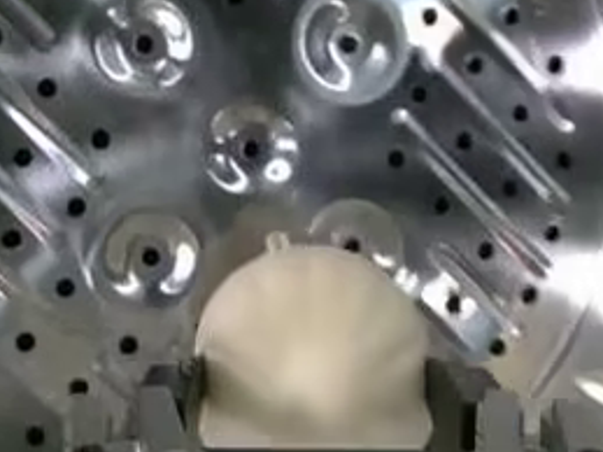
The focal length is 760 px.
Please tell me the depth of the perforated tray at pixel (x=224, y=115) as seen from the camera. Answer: ~10.6 in.
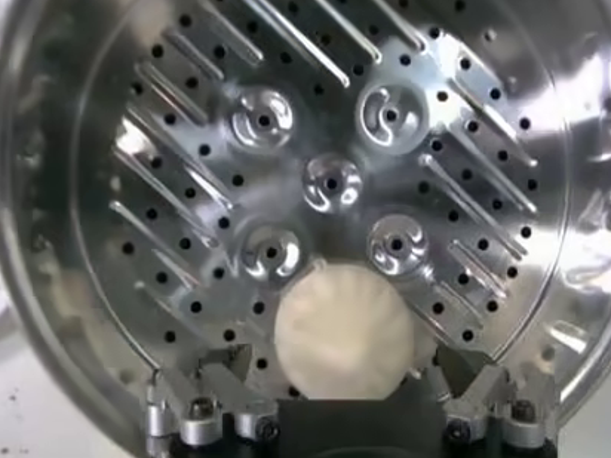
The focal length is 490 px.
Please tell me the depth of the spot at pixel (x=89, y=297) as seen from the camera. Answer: ~10.0 in.
